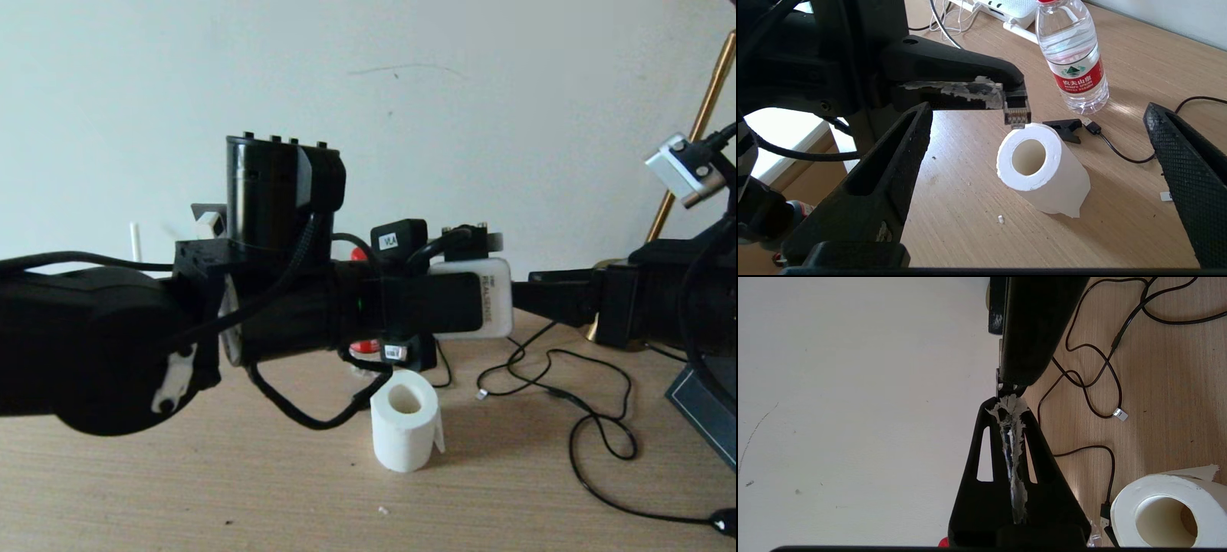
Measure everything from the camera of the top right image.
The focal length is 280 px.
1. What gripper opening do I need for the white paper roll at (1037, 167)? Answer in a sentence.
For the white paper roll at (1037, 167), the width is 2.8 inches.
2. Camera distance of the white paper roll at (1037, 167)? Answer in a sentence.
The camera is separated from the white paper roll at (1037, 167) by 11.8 inches.
